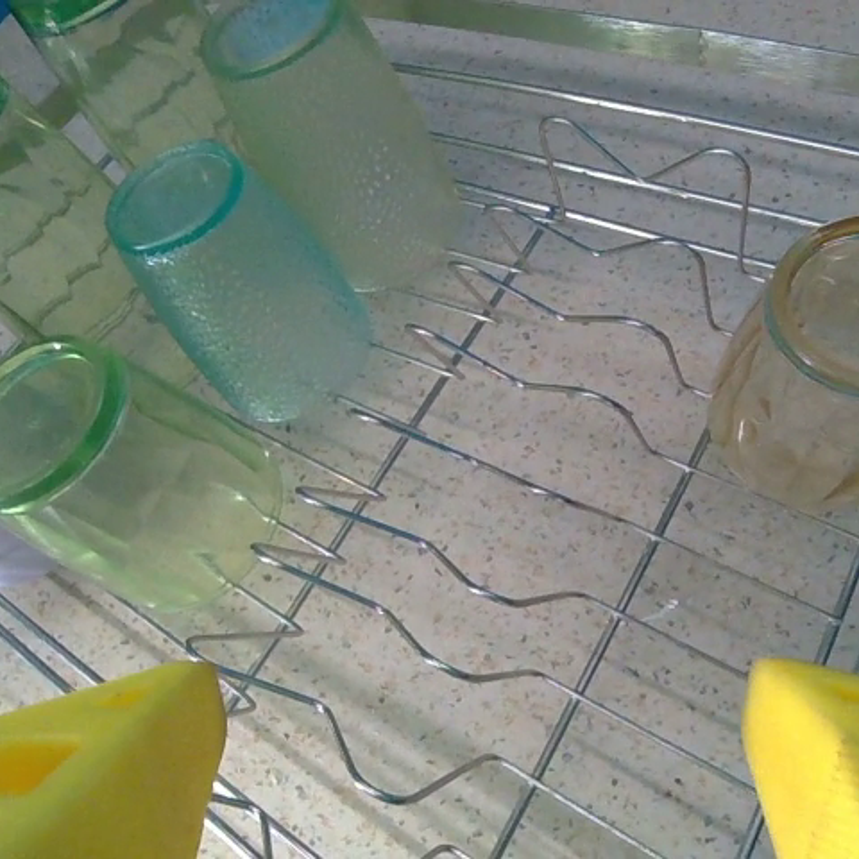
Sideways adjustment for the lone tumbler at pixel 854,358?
0.100 m to the right
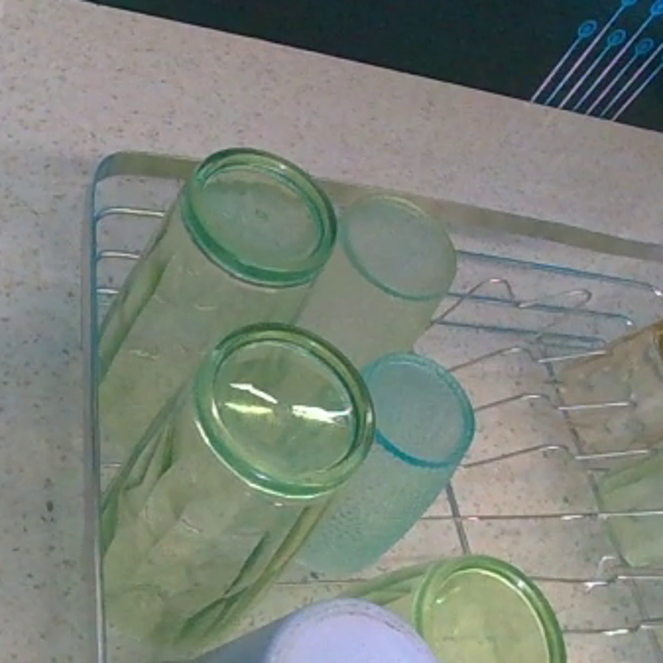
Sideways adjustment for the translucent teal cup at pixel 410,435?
0.050 m to the right
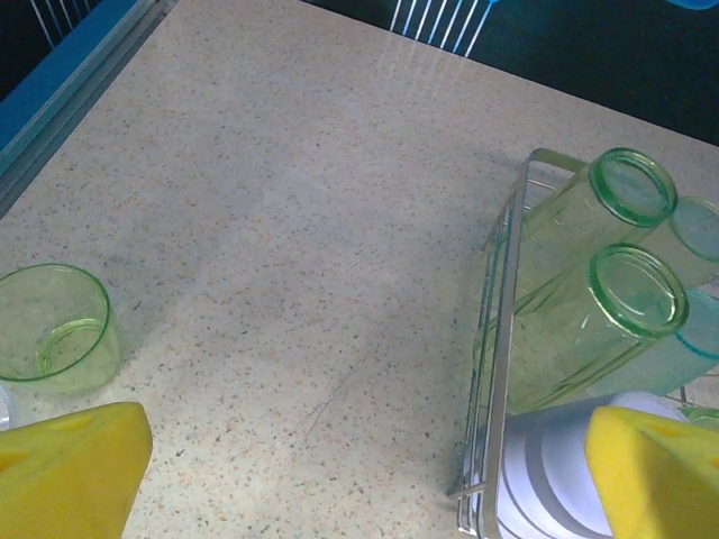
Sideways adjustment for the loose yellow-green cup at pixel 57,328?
0.229 m to the left
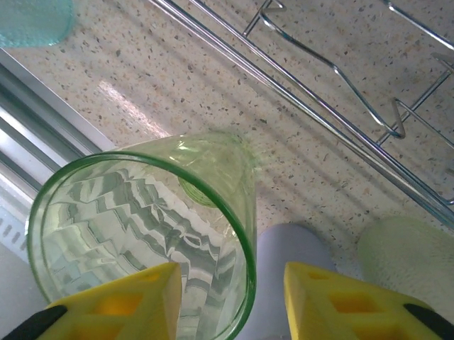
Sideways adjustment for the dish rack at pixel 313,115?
0.061 m to the right
